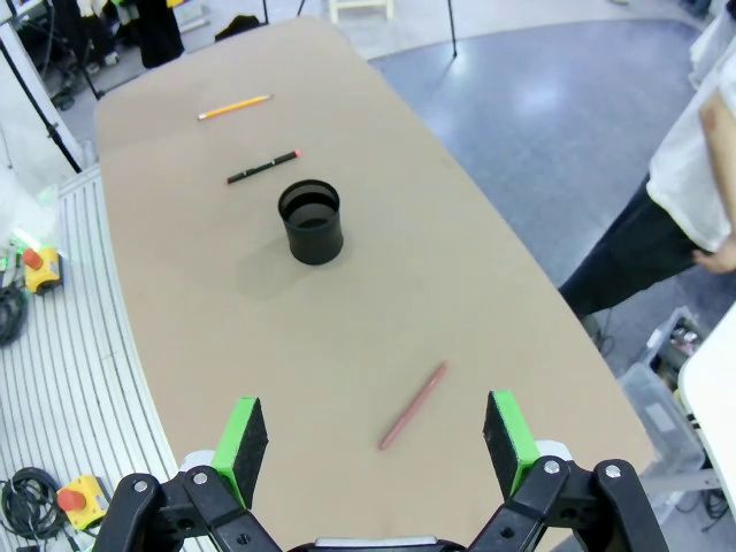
Query: Checking: how far is the spot at pixel 459,458 from my camera right now, in cm?
Result: Estimated at 49.7 cm.
Query: In three-dimensional space, how far apart are the pinkish-red pen at pixel 413,405 and the spot at pixel 679,327, in cm?
Result: Estimated: 149.1 cm.
Query: Can you tell how far the pinkish-red pen at pixel 413,405 is from the camera, in cm?
Result: It's 52.0 cm away.
Query: what's the real distance the spot at pixel 459,458 to the spot at pixel 467,123
I need it in cm.
Result: Around 193.2 cm.
Query: camera to the spot at pixel 112,374 distance pls
I need it in cm.
Result: It's 66.4 cm away.
Query: Tell which is farther away: the spot at pixel 679,327 or the spot at pixel 212,123.
Result: The spot at pixel 679,327, I'd say.
